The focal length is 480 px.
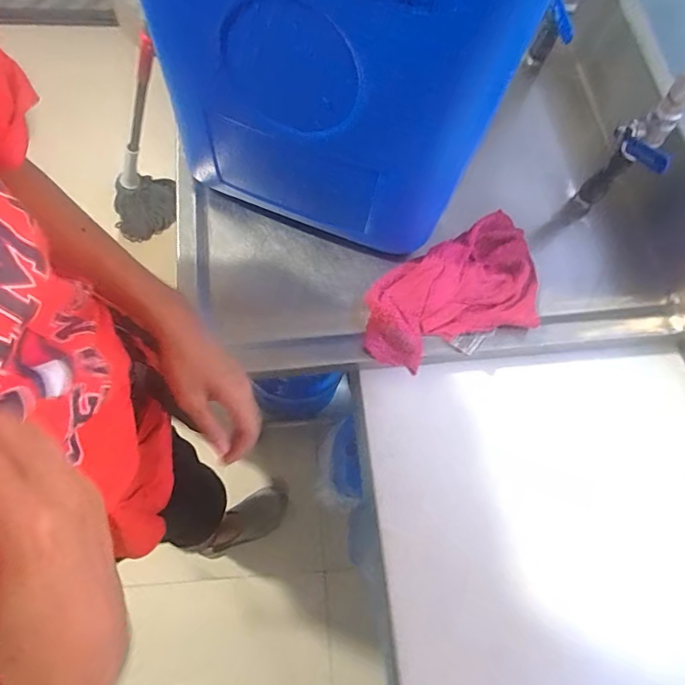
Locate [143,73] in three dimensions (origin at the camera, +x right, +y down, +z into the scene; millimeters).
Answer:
(-462, -623, 1051)

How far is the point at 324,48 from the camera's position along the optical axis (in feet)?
1.133

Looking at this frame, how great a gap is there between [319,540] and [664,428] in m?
0.892

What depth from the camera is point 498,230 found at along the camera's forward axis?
0.621 m

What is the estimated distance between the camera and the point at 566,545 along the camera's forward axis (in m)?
0.652

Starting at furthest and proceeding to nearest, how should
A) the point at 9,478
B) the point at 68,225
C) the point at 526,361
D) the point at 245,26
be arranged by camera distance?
the point at 526,361, the point at 68,225, the point at 245,26, the point at 9,478

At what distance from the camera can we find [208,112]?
456 mm

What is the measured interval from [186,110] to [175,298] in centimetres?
20.4

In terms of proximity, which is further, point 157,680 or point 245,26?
point 157,680

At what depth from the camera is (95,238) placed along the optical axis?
41.2 centimetres

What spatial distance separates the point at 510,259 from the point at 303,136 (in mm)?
315

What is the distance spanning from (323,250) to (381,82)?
10.59 inches

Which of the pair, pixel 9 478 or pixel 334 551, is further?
pixel 334 551

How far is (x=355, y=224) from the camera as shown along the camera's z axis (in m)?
0.537

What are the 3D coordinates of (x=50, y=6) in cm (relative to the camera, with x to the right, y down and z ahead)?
(-116.8, -134.7, 177.4)

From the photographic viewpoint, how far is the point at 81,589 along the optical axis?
20.4cm

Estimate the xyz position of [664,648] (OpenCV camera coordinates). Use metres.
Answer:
(0.362, 0.345, 0.594)

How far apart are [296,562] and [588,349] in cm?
96.9

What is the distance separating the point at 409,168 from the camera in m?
0.433

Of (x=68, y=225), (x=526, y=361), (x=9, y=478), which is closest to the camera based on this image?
(x=9, y=478)

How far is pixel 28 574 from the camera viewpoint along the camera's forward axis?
0.183 meters

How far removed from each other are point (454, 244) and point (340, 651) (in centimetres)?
114.6

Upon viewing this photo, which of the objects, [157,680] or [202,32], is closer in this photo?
[202,32]
